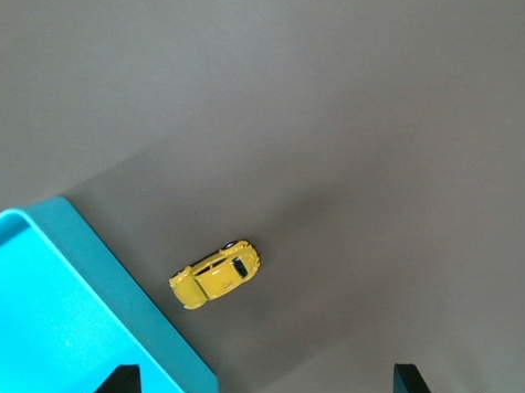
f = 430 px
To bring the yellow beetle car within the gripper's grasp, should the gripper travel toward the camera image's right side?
No.

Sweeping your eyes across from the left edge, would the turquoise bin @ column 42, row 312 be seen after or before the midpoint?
Before.

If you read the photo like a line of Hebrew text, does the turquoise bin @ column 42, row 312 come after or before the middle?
After.

